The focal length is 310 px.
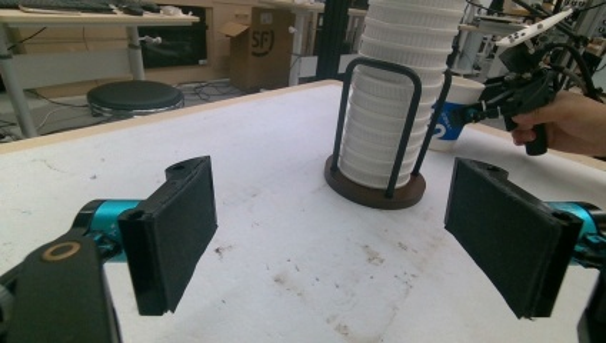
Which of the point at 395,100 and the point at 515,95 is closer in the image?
the point at 395,100

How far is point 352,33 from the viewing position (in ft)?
9.330

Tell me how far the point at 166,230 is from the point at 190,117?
1.301 feet

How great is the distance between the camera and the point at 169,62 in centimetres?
252.7

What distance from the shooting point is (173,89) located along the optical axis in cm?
120.2

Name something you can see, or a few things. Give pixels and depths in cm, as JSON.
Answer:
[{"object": "cardboard box", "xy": [260, 55], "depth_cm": 255.2}]

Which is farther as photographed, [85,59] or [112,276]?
[85,59]

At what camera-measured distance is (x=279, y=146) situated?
387mm

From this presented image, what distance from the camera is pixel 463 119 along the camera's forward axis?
396 mm

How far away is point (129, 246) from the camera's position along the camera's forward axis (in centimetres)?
6.5

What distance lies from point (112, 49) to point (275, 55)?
50.64 inches

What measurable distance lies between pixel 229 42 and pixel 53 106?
146.7cm

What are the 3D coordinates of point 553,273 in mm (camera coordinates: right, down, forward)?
(54, 22, 66)

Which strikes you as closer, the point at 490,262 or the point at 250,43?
the point at 490,262

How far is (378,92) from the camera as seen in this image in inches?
10.40

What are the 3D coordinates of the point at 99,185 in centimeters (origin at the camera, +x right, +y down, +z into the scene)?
(-18.4, 1.2, 27.8)

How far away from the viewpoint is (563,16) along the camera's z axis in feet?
1.237

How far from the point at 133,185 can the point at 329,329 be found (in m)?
0.215
